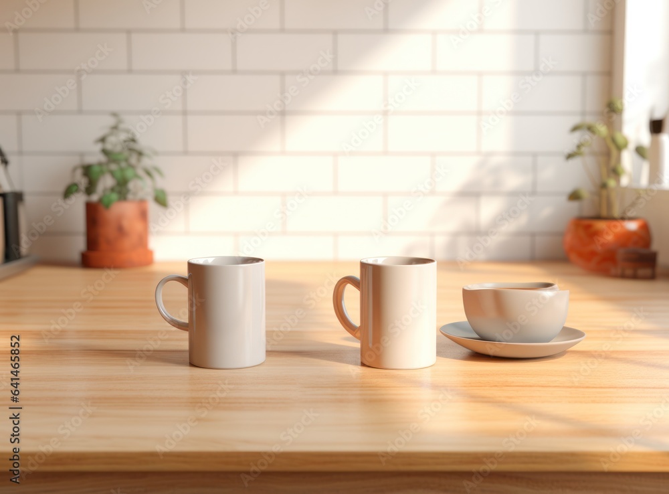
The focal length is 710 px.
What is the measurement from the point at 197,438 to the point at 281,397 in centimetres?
12

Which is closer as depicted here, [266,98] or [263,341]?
[263,341]

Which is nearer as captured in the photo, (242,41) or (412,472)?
(412,472)

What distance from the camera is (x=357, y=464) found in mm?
529

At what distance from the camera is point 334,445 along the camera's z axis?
1.78 ft

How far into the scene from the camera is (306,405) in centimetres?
64

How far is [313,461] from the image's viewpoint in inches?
21.1

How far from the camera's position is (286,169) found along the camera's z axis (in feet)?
6.38

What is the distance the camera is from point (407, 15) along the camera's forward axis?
6.24 ft

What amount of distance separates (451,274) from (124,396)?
3.65ft

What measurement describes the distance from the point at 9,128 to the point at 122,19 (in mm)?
425

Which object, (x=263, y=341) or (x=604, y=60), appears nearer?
(x=263, y=341)

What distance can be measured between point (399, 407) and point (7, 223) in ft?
4.46

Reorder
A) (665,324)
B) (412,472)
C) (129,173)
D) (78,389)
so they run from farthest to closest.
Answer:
(129,173), (665,324), (78,389), (412,472)

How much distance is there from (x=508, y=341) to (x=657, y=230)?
3.88ft

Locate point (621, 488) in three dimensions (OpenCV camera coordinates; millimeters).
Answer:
(226, 190, 556)

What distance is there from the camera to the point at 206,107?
191cm

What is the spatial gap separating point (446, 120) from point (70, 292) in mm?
1086

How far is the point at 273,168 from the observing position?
6.36ft

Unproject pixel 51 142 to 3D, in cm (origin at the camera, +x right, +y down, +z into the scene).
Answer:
(-77, -28, 192)

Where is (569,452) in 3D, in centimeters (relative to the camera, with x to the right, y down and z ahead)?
(18, 15, 53)

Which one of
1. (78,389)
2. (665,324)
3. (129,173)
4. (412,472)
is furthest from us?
(129,173)

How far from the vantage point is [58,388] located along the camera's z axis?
27.2 inches
